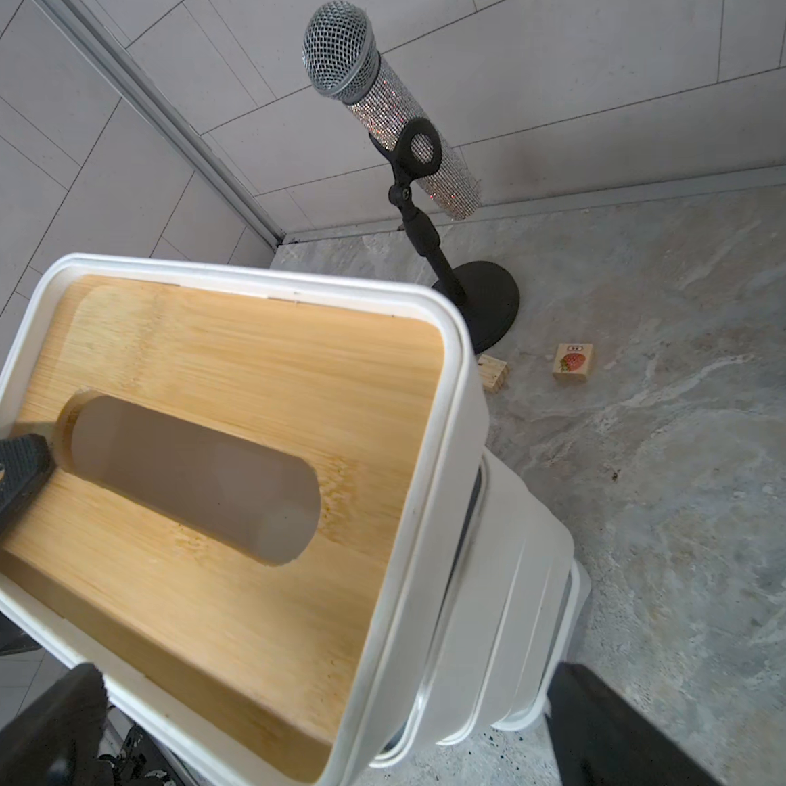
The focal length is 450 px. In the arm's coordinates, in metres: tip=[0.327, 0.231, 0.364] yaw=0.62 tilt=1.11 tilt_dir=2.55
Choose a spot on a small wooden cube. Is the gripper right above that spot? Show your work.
Small wooden cube: at (575, 352)
Going straight down, the gripper lands at: (377, 687)
Gap right in the picture ≈ 0.057 m
Gap up in the picture ≈ 0.273 m
Picture right, in the arm's axes = (cos(yaw), sin(yaw)) = (cos(0.62), sin(0.62)) = (0.814, 0.581)
Picture up, in the arm's axes = (-sin(yaw), cos(yaw)) = (-0.581, 0.814)
Move = gap right × picture right + gap up × picture up = 0.057 × (0.814, 0.581) + 0.273 × (-0.581, 0.814) = (-0.112, 0.255) m
Target = tip + move = (0.327, 0.231) + (-0.112, 0.255) = (0.215, 0.486) m
Distance to move = √((-0.112)² + 0.255²) = 0.279 m
Lined up (within 0.02 m)? 0.279 ≥ 0.02, so no
